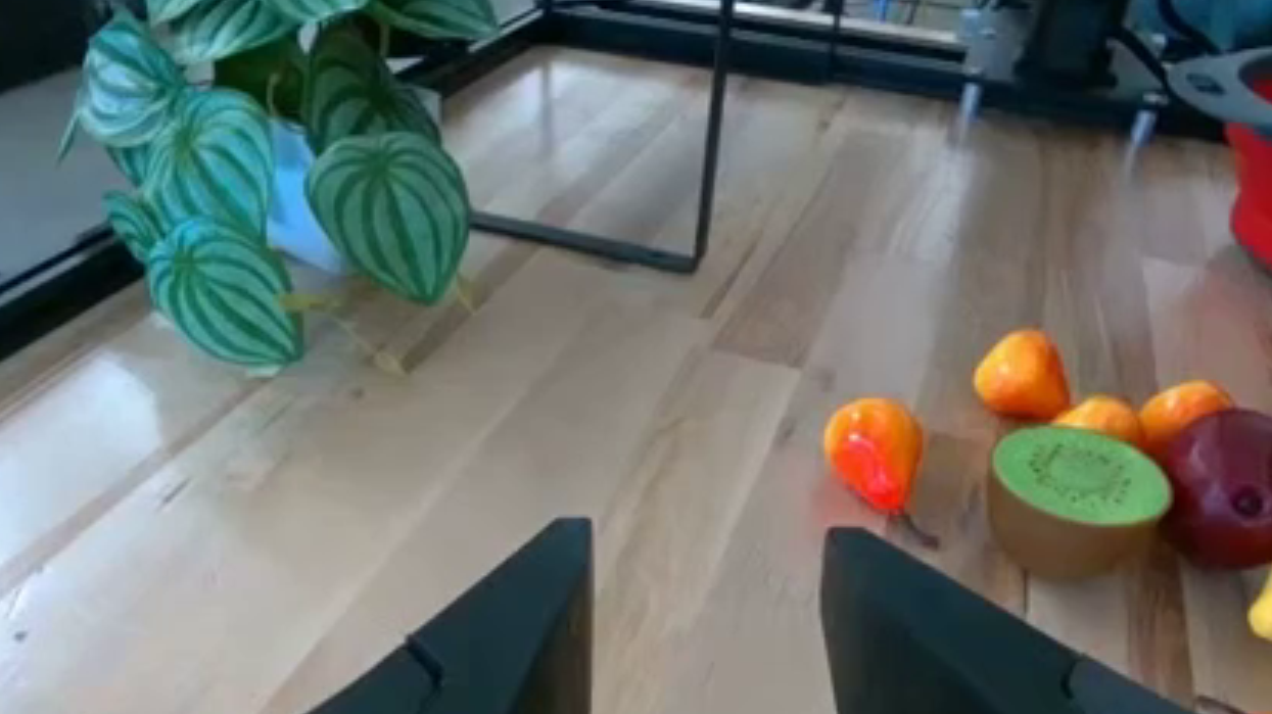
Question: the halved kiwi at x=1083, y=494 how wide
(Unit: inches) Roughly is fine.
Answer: Approx. 2 inches

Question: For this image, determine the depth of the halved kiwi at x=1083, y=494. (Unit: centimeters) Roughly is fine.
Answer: Approx. 28 centimeters

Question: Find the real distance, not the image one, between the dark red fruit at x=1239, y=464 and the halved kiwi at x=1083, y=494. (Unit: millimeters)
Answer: Approx. 48 millimeters

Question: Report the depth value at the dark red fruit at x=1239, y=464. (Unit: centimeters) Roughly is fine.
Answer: Approx. 29 centimeters

